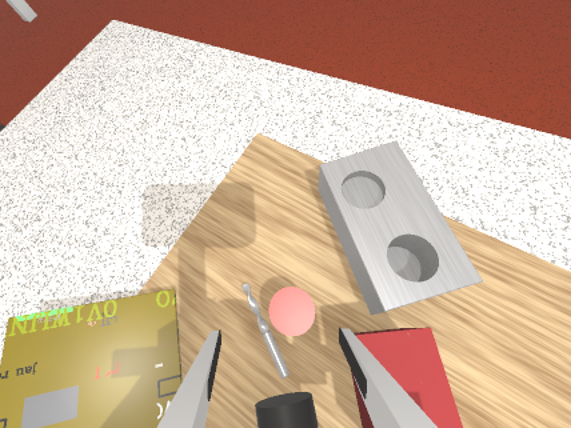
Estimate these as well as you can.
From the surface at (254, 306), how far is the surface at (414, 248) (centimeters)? 11
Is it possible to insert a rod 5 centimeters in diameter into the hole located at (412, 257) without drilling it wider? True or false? false
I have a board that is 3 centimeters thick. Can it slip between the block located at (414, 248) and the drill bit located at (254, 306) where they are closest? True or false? true
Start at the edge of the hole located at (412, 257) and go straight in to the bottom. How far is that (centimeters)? 3
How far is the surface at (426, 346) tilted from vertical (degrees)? 90
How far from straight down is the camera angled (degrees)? 22
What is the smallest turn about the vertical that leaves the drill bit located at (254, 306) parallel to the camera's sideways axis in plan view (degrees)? 62
